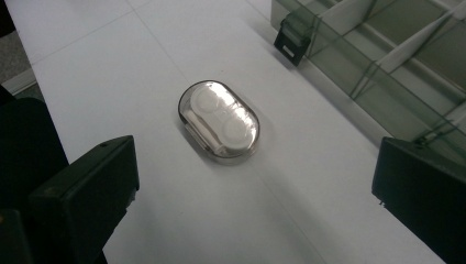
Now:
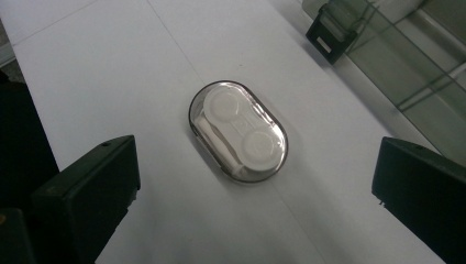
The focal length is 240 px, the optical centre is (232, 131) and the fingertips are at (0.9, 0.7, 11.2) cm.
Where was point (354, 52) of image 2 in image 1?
[314, 57]
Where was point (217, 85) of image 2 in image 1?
[201, 84]
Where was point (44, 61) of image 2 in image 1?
[58, 75]
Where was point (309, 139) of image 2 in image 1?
[279, 126]
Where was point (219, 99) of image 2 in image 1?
[203, 95]
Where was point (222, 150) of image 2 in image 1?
[206, 134]
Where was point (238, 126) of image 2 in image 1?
[219, 115]
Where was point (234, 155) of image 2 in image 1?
[216, 138]
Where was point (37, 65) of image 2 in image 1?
[52, 79]
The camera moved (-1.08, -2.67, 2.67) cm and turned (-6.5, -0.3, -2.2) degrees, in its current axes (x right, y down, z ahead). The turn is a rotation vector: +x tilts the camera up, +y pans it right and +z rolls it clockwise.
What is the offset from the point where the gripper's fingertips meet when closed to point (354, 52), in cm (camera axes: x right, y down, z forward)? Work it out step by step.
In image 1: (314, 57)
Lens distortion: small
Corrected for the turn = (314, 57) rotated by (6.5, 0.3, 2.2) degrees = (322, 29)
Disparity in x = 322 − 354 = -32 px
Pixels from centre = 322 − 232 = 90 px
Depth = (focal length × move right − pixels from centre × move ahead) ÷ disparity = (240 × (-1.08) − 90 × 2.67) ÷ (-32) = (-259.2 − 240.3) ÷ (-32) = -499.5 ÷ (-32) = 15.6 cm
Right of the camera = (x − centre x) × depth ÷ focal length = (354 − 232) × 15.6 ÷ 240 = 7.9 cm
Down from the camera = (y − centre y) × depth ÷ focal length = (52 − 131) × 15.6 ÷ 240 = -5.1 cm
From the fingertips = (right, down, depth) − fingertips = (7.9, -5.1, 15.6) − (0.9, 0.7, 11.2) = (7.0, -5.8, 4.4) cm
Would closing now pinch that exact spot? no
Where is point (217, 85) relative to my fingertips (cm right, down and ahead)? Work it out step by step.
In image 1: (201, 84)
Lens distortion: small
Corrected for the turn = (201, 84) rotated by (6.5, 0.3, 2.2) degrees = (204, 54)
Disparity in y = 54 − 85 = -31 px
Pixels from centre = 54 − 131 = -77 px
Depth = (focal length × move down − pixels from centre × move ahead) ÷ disparity = (240 × (-2.67) − (-77) × 2.67) ÷ (-31) = (-640.8 − (-205.59)) ÷ (-31) = -435.21 ÷ (-31) = 14.0 cm
Right of the camera = (x − centre x) × depth ÷ focal length = (217 − 232) × 14.0 ÷ 240 = -0.9 cm
Down from the camera = (y − centre y) × depth ÷ focal length = (85 − 131) × 14.0 ÷ 240 = -2.7 cm
From the fingertips = (right, down, depth) − fingertips = (-0.9, -2.7, 14.0) − (0.9, 0.7, 11.2) = (-1.8, -3.4, 2.8) cm
Would closing now pinch that exact spot? no
